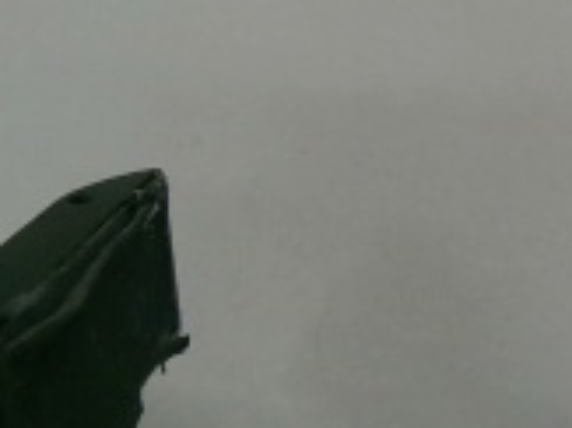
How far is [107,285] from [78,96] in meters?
0.10

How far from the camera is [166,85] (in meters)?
0.17

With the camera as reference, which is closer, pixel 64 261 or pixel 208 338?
pixel 64 261

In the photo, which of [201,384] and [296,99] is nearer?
[201,384]

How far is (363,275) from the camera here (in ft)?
0.44

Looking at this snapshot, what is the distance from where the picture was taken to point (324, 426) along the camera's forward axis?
4.79 inches

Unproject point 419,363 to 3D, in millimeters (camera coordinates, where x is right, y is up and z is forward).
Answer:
(22, -24, 124)

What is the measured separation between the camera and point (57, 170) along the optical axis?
0.538ft

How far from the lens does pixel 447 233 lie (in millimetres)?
135

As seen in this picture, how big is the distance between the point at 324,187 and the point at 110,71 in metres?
0.06

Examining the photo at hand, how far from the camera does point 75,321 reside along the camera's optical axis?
0.08m

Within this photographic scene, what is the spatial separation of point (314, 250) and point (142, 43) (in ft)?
0.24

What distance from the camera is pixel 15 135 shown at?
0.565 ft

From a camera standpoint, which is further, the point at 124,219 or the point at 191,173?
the point at 191,173

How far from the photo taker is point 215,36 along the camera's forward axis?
0.18 m

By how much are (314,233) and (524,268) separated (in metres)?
0.04

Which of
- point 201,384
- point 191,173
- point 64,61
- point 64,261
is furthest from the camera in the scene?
point 64,61

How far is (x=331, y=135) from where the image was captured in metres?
0.15

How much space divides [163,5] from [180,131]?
0.04m

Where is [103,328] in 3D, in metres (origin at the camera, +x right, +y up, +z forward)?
(-0.017, -0.011, 0.081)

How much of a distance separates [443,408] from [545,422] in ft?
0.05

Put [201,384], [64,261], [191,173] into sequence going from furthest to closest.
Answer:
1. [191,173]
2. [201,384]
3. [64,261]

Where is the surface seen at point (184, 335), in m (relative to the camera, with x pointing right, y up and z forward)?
(-0.016, -0.020, 0.135)
